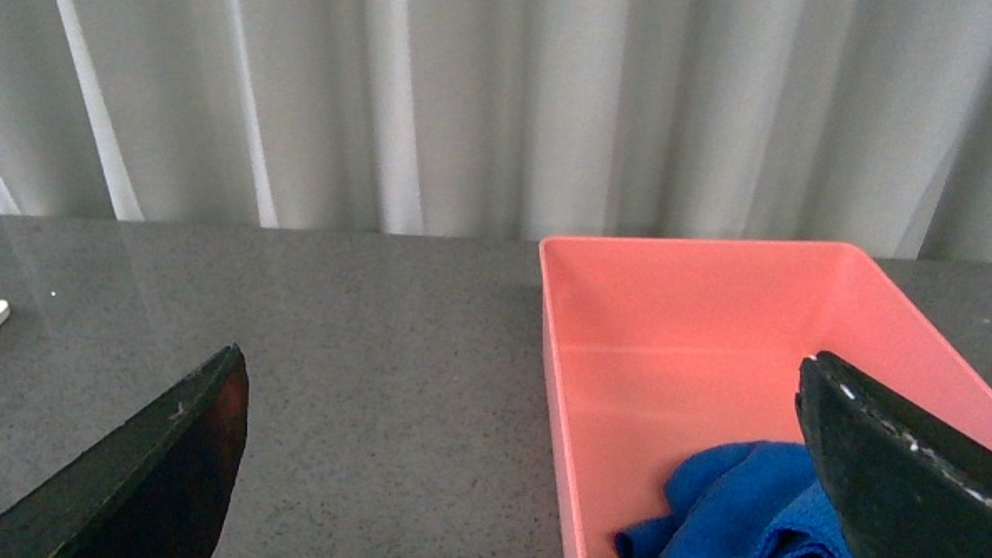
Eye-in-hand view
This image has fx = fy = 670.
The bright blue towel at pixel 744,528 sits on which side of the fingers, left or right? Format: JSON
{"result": "right"}
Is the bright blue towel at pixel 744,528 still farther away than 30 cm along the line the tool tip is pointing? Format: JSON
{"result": false}
